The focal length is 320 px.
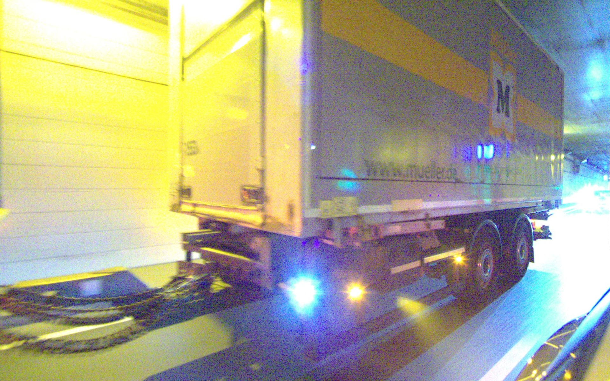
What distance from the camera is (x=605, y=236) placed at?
31.6ft

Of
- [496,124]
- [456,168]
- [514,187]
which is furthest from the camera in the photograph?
[514,187]

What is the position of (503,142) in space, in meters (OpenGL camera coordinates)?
(2.75, 0.58, -4.29)

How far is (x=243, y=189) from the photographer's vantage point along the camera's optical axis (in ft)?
8.15

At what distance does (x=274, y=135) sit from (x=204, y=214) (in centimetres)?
128

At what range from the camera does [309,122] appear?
2.12m

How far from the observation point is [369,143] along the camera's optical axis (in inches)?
96.3

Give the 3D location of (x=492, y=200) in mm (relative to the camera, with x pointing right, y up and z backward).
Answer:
(2423, -165, -3982)

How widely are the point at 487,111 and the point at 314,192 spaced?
125 inches

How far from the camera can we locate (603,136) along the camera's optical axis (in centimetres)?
2013

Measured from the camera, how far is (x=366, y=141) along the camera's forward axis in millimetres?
2435

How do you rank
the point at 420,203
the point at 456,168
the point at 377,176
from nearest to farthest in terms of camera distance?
1. the point at 377,176
2. the point at 420,203
3. the point at 456,168

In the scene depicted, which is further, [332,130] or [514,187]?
[514,187]

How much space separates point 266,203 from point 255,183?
187 mm

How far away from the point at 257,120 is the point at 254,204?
595 mm

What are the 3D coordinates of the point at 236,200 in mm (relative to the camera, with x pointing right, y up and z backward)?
(-523, -104, -2569)

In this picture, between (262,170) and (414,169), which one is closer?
(262,170)

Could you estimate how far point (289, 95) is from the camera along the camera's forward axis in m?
2.07

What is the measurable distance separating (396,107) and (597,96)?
1343cm

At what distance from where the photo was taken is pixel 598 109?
43.7 feet

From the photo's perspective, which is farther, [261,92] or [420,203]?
[420,203]

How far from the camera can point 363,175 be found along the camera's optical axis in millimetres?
2409

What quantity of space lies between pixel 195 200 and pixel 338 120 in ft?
6.05
